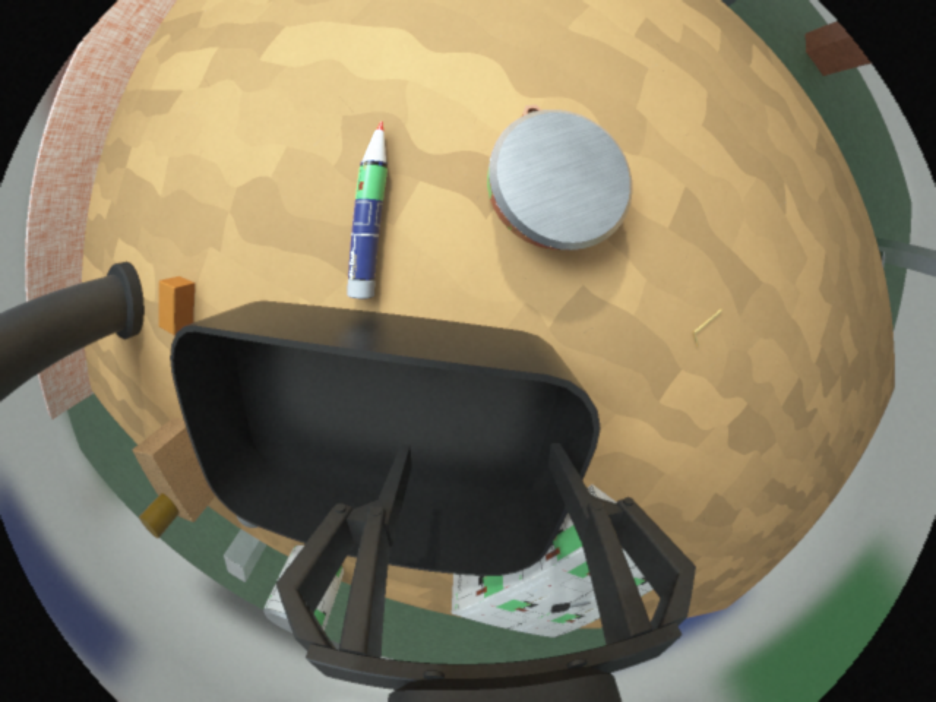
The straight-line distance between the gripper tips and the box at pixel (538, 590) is 19.3 cm.
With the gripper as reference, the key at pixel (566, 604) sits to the right.
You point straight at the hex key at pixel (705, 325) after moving 18.7 cm right and 6.8 cm up.
